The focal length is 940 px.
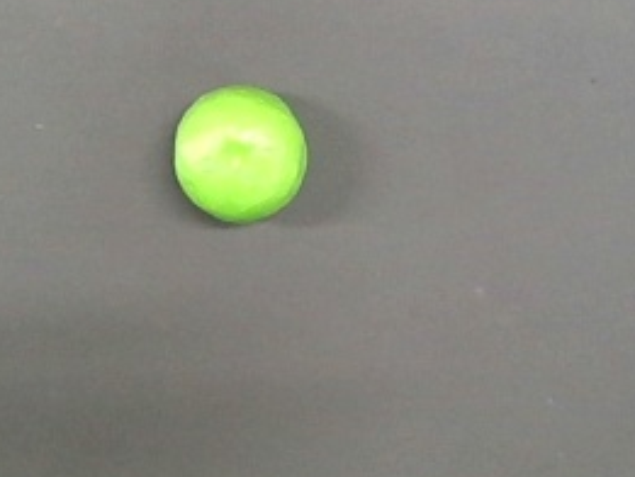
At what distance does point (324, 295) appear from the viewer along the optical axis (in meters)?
0.60

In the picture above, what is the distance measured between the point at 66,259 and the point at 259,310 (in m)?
0.13

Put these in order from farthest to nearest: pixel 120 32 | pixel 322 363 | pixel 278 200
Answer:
pixel 322 363
pixel 120 32
pixel 278 200

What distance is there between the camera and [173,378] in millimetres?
614

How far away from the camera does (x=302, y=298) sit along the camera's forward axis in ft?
1.98

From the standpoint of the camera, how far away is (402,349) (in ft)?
2.00

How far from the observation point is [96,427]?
62.1cm

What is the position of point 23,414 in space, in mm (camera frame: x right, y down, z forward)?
(-193, 115, 619)

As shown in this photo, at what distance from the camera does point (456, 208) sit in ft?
1.95

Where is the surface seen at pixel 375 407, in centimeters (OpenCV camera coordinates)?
(3.8, 10.9, 61.8)

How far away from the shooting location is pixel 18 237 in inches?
23.45

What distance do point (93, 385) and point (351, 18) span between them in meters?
0.29

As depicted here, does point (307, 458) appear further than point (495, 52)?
Yes

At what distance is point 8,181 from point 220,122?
0.16 m

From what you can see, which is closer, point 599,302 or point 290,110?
point 290,110

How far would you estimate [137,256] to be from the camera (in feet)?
1.96

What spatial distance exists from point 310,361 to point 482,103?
0.646ft

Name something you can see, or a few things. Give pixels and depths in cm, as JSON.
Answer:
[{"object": "apple", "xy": [242, 154], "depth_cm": 51.2}]
